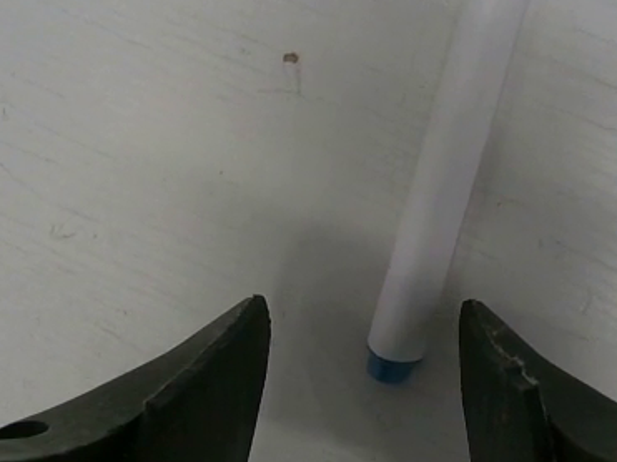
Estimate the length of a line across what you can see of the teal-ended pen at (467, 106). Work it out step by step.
Physical size ≈ 1.3 cm
Endpoints: (436, 97), (493, 114)
Size in pixels = √((493 - 436)² + (114 - 97)²) = 59 px
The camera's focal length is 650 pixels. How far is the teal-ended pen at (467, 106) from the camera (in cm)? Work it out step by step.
Distance from the camera = focal length · physical size / size in pixels = 650 · 1.3 / 59 = 14.3 cm
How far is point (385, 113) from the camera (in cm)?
14.9
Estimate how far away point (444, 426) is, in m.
0.15
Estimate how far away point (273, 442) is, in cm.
16.3
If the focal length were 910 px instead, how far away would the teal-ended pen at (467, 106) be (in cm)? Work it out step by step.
Distance from the camera = focal length · physical size / size in pixels = 910 · 1.3 / 59 = 20.1 cm
